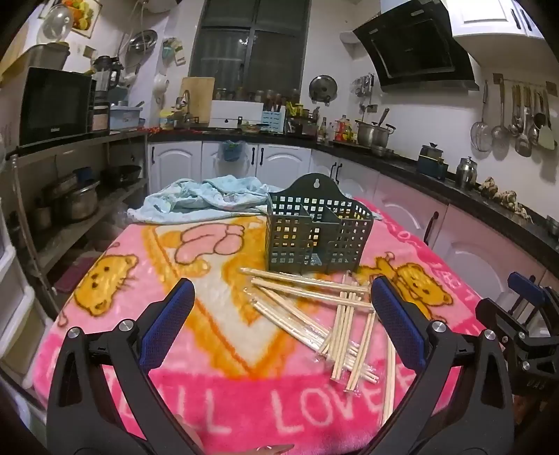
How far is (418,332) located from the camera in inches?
2.42

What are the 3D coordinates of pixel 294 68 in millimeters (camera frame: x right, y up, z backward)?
(158, 1567, -1786)

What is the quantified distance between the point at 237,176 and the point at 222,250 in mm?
1216

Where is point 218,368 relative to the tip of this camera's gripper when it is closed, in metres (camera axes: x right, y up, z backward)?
(-0.064, -0.121, -0.055)

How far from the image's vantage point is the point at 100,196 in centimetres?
90.2

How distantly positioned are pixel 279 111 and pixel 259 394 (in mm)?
2124

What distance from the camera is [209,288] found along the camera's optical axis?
301mm

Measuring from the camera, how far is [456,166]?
0.88 metres

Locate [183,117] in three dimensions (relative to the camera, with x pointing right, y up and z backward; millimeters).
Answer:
(-832, 916, -1576)

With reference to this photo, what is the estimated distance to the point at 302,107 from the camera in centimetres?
183.4

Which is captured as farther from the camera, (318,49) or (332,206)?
(318,49)

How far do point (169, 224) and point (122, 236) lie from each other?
121 millimetres

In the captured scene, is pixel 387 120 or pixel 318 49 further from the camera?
pixel 318 49

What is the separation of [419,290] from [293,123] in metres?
1.88

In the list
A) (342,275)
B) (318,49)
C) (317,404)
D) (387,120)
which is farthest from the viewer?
(318,49)

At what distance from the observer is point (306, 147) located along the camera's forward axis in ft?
5.09

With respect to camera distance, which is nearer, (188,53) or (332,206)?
(332,206)

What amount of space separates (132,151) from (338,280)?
5.216 ft

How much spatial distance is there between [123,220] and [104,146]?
0.71m

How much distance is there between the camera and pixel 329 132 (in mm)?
1898

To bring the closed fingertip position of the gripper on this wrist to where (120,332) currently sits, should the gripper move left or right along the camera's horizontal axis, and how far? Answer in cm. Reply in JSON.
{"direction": "left", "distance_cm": 5.8}

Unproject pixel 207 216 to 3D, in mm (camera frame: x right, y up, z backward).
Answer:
(-180, 17, -519)

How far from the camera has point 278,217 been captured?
0.32m

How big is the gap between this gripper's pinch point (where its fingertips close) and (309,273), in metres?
0.25

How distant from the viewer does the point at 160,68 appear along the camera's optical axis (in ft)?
4.34

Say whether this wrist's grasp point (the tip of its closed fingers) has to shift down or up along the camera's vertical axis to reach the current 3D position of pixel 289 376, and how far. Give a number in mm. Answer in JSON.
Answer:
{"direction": "down", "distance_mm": 129}

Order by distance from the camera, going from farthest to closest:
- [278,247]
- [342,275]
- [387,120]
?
[387,120] → [342,275] → [278,247]
